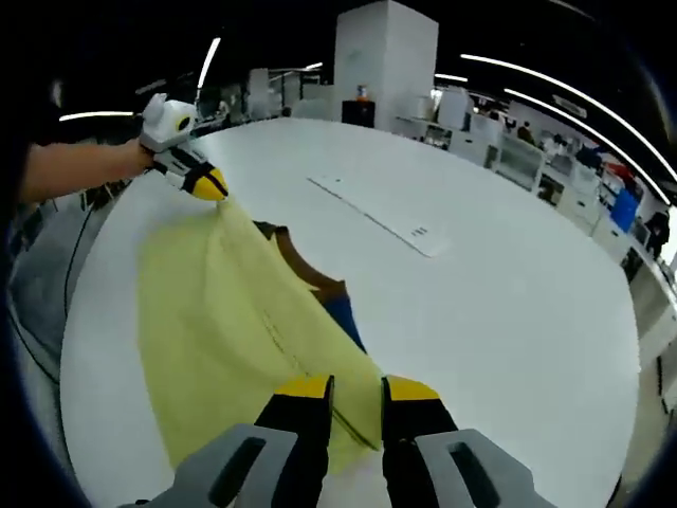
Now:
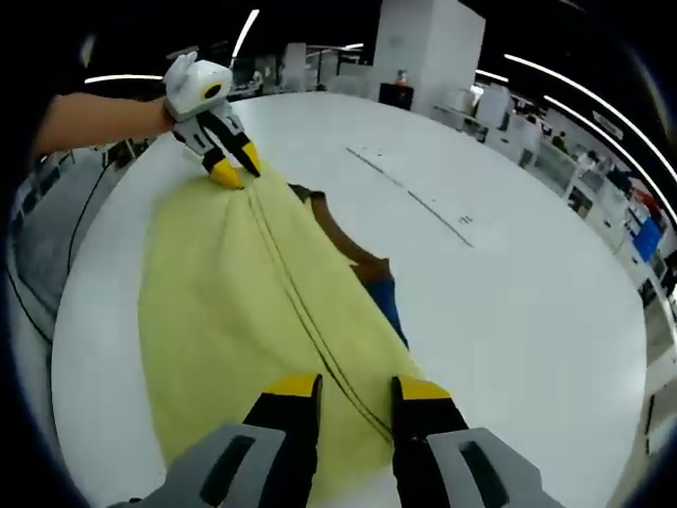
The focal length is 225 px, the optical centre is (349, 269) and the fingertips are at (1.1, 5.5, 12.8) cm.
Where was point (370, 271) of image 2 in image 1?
[329, 293]
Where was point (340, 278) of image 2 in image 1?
[305, 302]
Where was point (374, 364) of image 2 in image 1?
[345, 377]
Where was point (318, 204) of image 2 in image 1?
[283, 238]
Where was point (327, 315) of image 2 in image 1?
[294, 334]
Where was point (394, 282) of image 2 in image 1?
[349, 301]
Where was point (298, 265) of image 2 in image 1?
[269, 293]
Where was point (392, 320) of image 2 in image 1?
[351, 332]
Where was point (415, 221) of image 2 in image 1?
[370, 241]
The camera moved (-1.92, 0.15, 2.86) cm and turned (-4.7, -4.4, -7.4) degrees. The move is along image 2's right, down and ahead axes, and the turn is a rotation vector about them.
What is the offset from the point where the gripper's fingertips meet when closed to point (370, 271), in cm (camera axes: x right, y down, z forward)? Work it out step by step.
In image 1: (329, 293)
Lens distortion: small
Without the rotation = (329, 293) rotated by (4.7, 4.4, 7.4) degrees = (345, 273)
Shift in x = 345 - 370 = -25 px
Pixels from centre = 345 - 349 = -4 px
Depth = (focal length · move right - pixels from centre · move ahead) / shift = (225 · (-1.92) - (-4) · 2.86) / (-25) = (-432 - (-11.44)) / (-25) = -420.56 / (-25) = 16.8 cm
Right of the camera = (x - centre x) · depth / focal length = (370 - 349) · 16.8 / 225 = 1.6 cm
Down from the camera = (y - centre y) · depth / focal length = (271 - 269) · 16.8 / 225 = 0.1 cm
From the fingertips = (right, down, depth) - fingertips = (1.6, 0.1, 16.8) - (1.1, 5.5, 12.8) = (0.5, -5.4, 4.0) cm
Between the fingers? no
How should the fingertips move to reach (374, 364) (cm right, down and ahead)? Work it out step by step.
In image 1: (345, 377)
Lens distortion: too large to triangulate
Estimated depth ≈ 12.2 cm
Right of the camera ≈ 1.4 cm
Down from the camera ≈ 5.5 cm
From the fingertips = (right, down, depth) - fingertips = (1.4, 5.5, 12.2) - (1.1, 5.5, 12.8) = (0.3, 0.0, -0.6) cm
Between the fingers? yes
